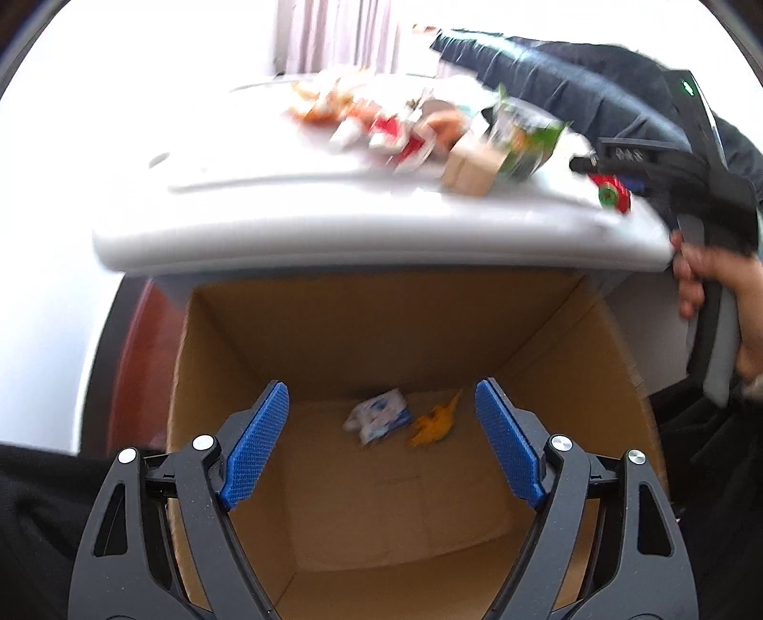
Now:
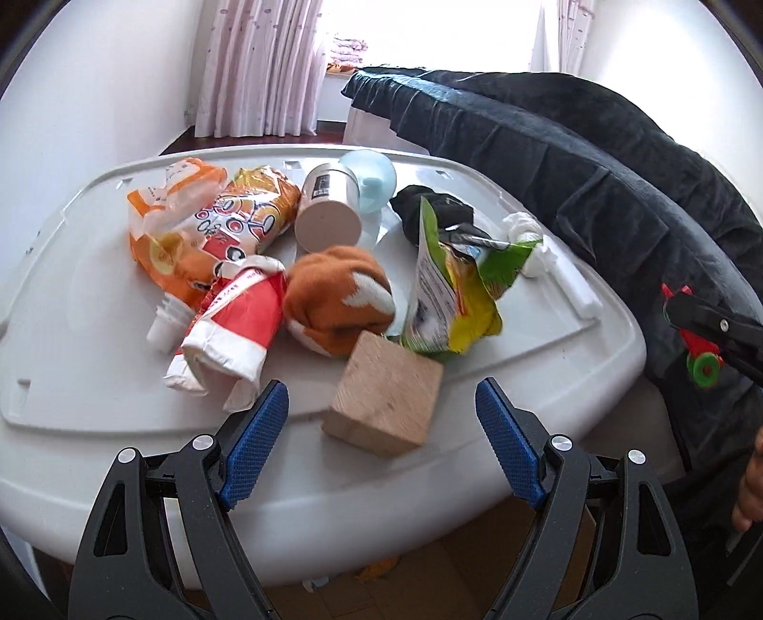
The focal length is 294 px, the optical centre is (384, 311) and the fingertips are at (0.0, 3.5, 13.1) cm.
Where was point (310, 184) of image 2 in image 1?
[425, 93]
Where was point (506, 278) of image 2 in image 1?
[547, 144]
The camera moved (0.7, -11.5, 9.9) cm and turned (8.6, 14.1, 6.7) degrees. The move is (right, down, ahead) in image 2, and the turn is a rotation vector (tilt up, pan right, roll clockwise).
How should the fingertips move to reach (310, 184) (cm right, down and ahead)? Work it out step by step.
Same point in image 1: (425, 93)
Lens distortion: too large to triangulate
Estimated depth ≈ 20.3 cm
Right of the camera ≈ -5.6 cm
Down from the camera ≈ -9.6 cm
From the fingertips = (right, down, depth) − fingertips = (-5.6, -9.6, 20.3) − (0.0, 3.5, 13.1) = (-5.6, -13.1, 7.2) cm
Would the fingertips close on that exact spot? no
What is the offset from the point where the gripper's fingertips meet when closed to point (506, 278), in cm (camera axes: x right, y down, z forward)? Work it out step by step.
Same point in image 1: (547, 144)
Lens distortion: too large to triangulate
Estimated depth ≈ 16.1 cm
Right of the camera ≈ 7.2 cm
Down from the camera ≈ -1.9 cm
From the fingertips = (right, down, depth) − fingertips = (7.2, -1.9, 16.1) − (0.0, 3.5, 13.1) = (7.2, -5.4, 3.0) cm
Would the fingertips close on that exact spot? no
